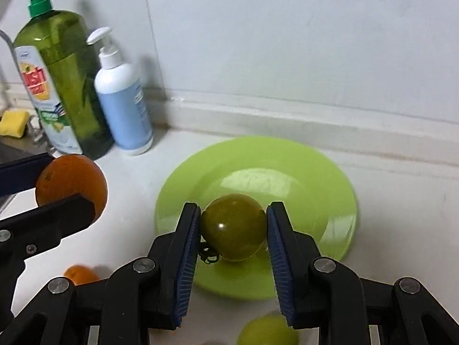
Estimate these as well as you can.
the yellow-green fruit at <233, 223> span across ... 0.026 meters
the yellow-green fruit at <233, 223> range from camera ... 0.109 meters
